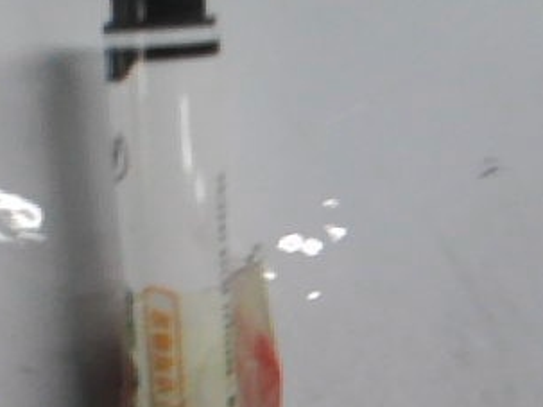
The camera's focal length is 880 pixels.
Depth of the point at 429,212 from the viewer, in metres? approx. 0.172 m
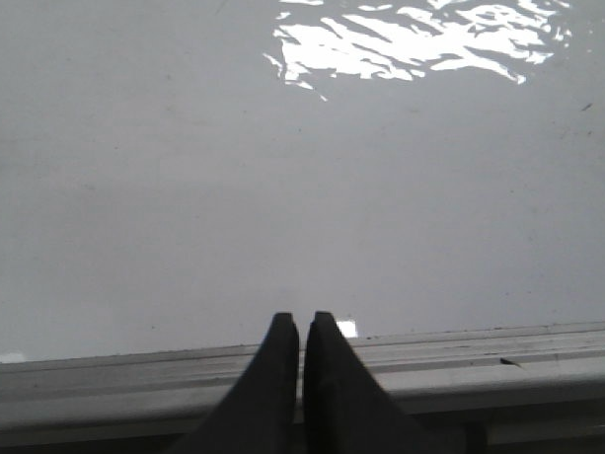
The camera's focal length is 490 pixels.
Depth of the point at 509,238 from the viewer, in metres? approx. 0.173 m
